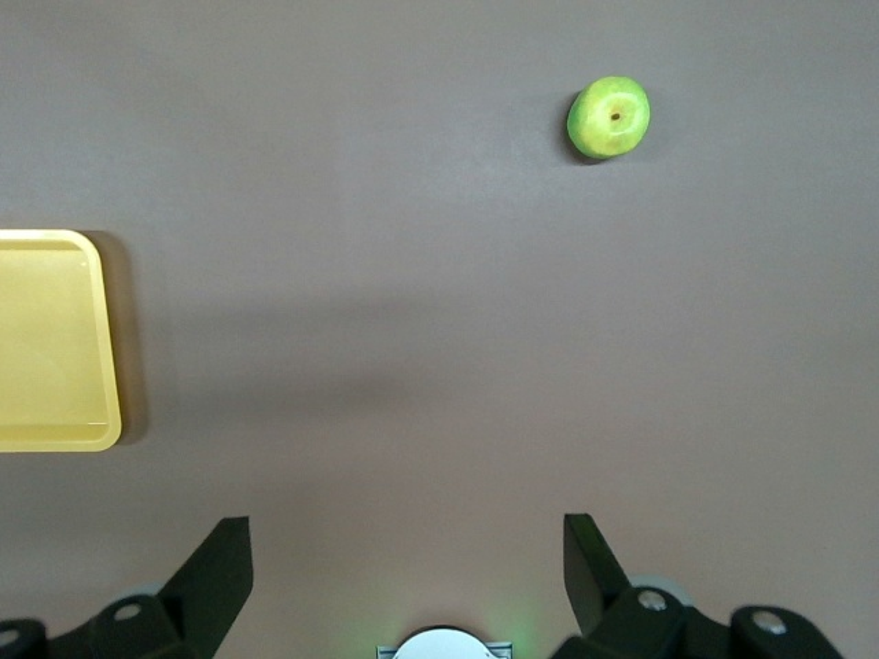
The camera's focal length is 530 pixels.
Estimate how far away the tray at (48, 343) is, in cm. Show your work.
Physical size ≈ 26.7 cm
Edge pixels: (61, 229), (61, 451)
Size in the image = 451 - 229 = 222 px
Distance = focal length * physical size / size in the image = 530 * 26.7 / 222 = 63.7 cm
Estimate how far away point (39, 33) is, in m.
0.57
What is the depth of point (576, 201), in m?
0.61
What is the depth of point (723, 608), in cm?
72.1
